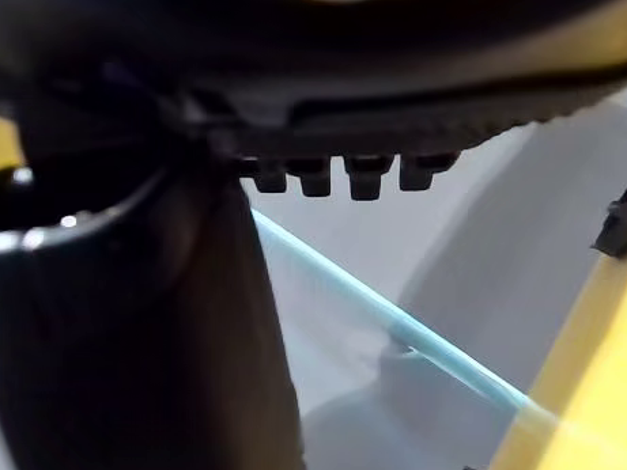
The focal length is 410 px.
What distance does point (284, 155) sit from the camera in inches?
2.82

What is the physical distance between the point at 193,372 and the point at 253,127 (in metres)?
0.035

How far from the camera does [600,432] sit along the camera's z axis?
0.153 metres

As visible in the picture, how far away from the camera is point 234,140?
0.062 metres

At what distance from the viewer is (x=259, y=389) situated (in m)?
0.069

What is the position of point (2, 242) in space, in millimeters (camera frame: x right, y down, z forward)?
(-35, 1, 45)

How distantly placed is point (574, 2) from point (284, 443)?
0.264 ft

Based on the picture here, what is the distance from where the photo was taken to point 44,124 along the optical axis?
5.4 centimetres

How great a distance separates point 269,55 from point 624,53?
1.80 inches

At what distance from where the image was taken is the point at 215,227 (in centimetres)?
6.0

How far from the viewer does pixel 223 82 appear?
0.054m

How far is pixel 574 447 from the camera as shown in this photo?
15.8cm

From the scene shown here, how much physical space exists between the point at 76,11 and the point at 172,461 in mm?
59

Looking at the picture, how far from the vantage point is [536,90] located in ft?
0.185

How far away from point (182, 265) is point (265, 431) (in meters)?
0.035

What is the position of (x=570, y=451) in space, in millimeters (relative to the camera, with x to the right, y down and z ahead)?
(95, 80, 157)

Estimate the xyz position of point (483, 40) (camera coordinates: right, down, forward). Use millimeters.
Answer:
(21, -25, 51)
